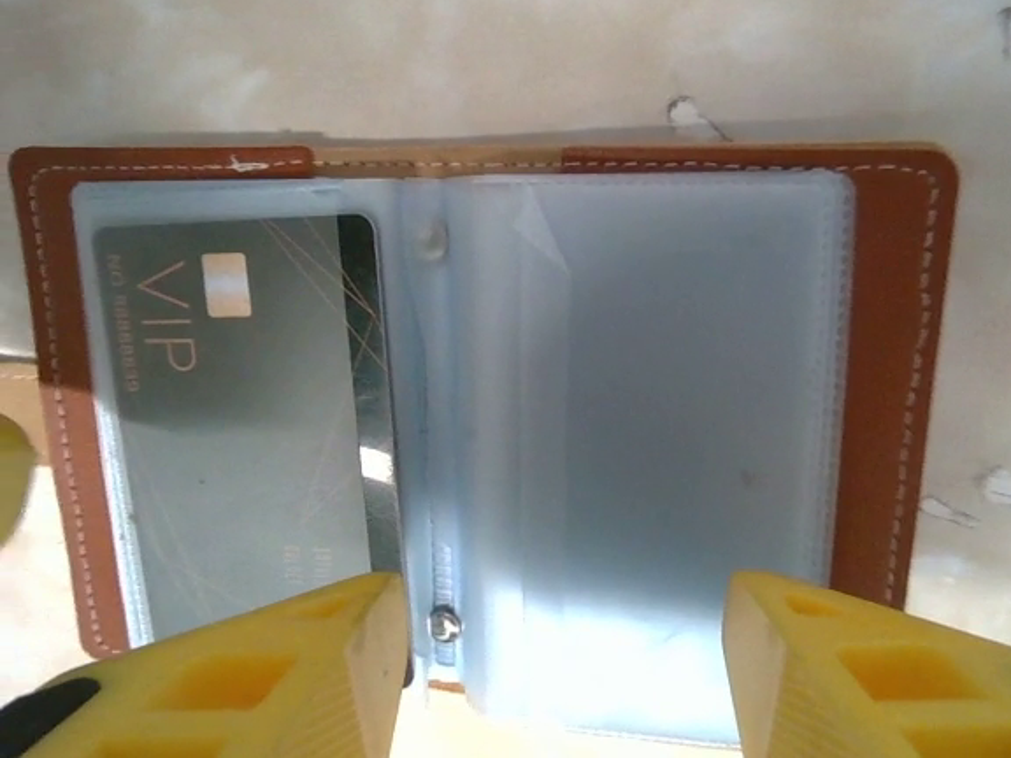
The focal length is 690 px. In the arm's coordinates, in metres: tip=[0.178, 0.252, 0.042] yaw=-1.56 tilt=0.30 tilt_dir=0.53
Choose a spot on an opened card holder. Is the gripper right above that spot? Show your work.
Opened card holder: at (702, 427)
Where the gripper would land: (584, 538)
Gap right in the picture ≈ 0.018 m
Gap up in the picture ≈ 0.019 m
Picture right, in the arm's axes = (cos(yaw), sin(yaw)) = (cos(-1.56), sin(-1.56)) = (0.011, -1.000)
Picture up, in the arm's axes = (-sin(yaw), cos(yaw)) = (1.000, 0.011)
Move = gap right × picture right + gap up × picture up = 0.018 × (0.011, -1.000) + 0.019 × (1.000, 0.011) = (0.019, -0.018) m
Goal = tip + move = (0.178, 0.252) + (0.019, -0.018) = (0.197, 0.234) m
Distance to move = √(0.019² + (-0.018)²) = 0.026 m
Lined up (within 0.02 m)? 0.026 ≥ 0.02, so no
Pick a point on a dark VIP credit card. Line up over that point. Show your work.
Dark VIP credit card: at (229, 353)
Where the gripper would land: (584, 538)
Gap right in the picture ≈ -0.063 m
Gap up in the picture ≈ 0.029 m
Picture right, in the arm's axes = (cos(yaw), sin(yaw)) = (cos(-1.56), sin(-1.56)) = (0.011, -1.000)
Picture up, in the arm's axes = (-sin(yaw), cos(yaw)) = (1.000, 0.011)
Move = gap right × picture right + gap up × picture up = -0.063 × (0.011, -1.000) + 0.029 × (1.000, 0.011) = (0.028, 0.063) m
Goal = tip + move = (0.178, 0.252) + (0.028, 0.063) = (0.206, 0.315) m
Distance to move = √(0.028² + 0.063²) = 0.069 m
Lined up before the move (within 0.02 m)? 0.069 ≥ 0.02, so no
